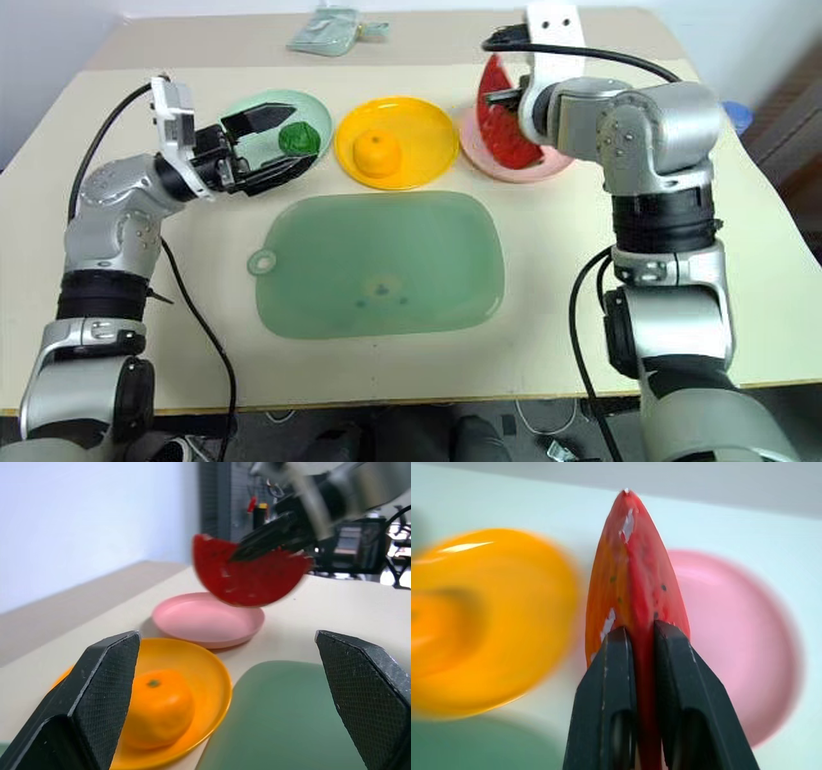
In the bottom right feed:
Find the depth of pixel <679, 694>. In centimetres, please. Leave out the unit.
6.1
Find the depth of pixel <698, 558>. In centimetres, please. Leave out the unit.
27.2
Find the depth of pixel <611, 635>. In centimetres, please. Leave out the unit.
7.8
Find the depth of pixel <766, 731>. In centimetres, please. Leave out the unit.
19.8
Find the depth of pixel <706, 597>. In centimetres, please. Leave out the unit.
26.6
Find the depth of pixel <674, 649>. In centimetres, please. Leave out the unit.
7.1
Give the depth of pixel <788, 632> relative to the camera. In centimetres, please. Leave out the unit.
24.5
